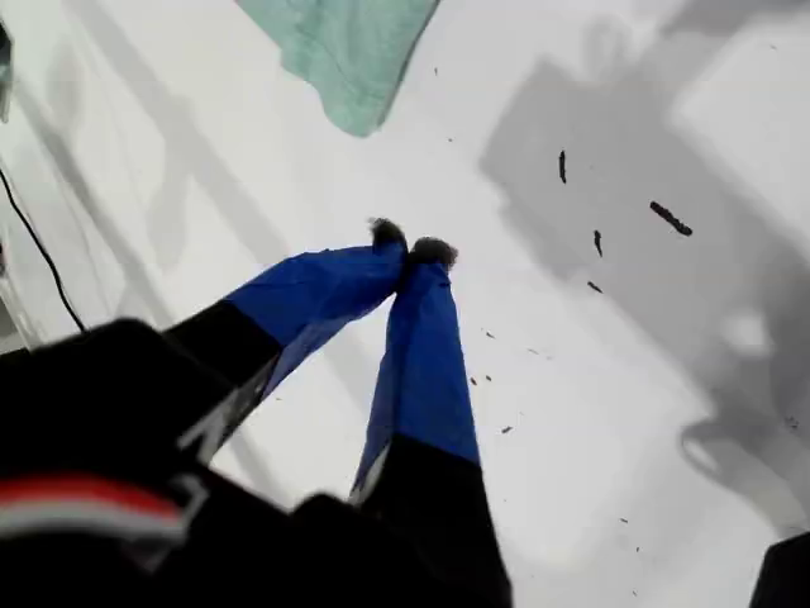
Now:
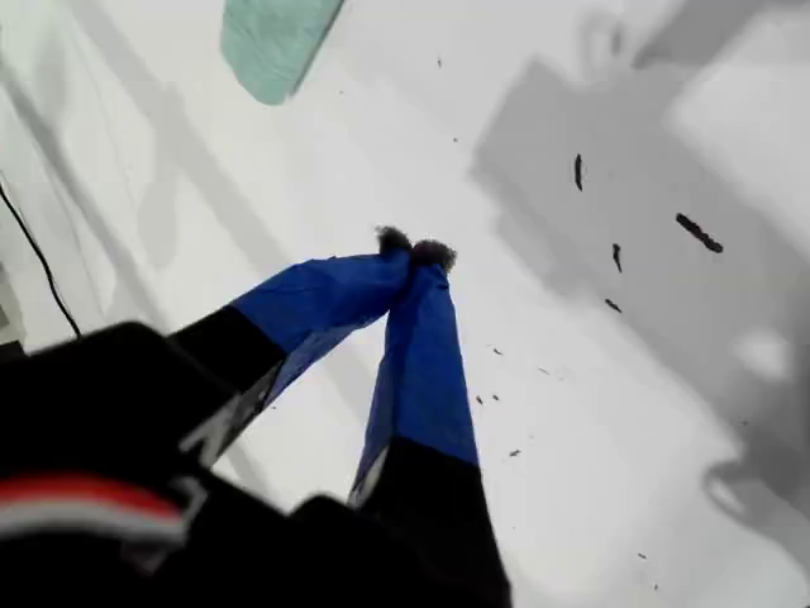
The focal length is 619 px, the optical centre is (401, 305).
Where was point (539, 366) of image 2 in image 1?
[529, 347]
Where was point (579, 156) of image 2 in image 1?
[563, 152]
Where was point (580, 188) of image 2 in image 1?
[564, 181]
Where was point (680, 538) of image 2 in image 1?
[660, 503]
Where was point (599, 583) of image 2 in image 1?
[587, 550]
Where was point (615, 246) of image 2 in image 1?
[596, 233]
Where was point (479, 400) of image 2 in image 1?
[473, 382]
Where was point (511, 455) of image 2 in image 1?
[504, 432]
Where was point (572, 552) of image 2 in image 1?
[562, 522]
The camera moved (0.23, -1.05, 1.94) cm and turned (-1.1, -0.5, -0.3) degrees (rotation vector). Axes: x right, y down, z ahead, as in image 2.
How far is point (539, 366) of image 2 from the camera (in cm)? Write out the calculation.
Same point in image 1: (529, 347)
Lens distortion: small
Corrected for the turn = (529, 347) rotated by (1.1, 0.5, 0.3) degrees = (534, 336)
Disparity in y = 336 − 366 = -30 px
Pixels from centre = 336 − 305 = 31 px
Depth = (focal length × move down − pixels from centre × move ahead) / disparity = (619 × (-1.05) − 31 × 1.94) / (-30) = (-649.95 − 60.14) / (-30) = -710.09 / (-30) = 23.7 cm
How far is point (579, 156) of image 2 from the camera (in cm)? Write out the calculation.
Same point in image 1: (563, 152)
Lens distortion: small
Corrected for the turn = (563, 152) rotated by (1.1, 0.5, 0.3) degrees = (570, 140)
Disparity in y = 140 − 156 = -16 px
Pixels from centre = 140 − 305 = -165 px
Depth = (focal length × move down − pixels from centre × move ahead) / disparity = (619 × (-1.05) − (-165) × 1.94) / (-16) = (-649.95 − (-320.1)) / (-16) = -329.85 / (-16) = 20.6 cm
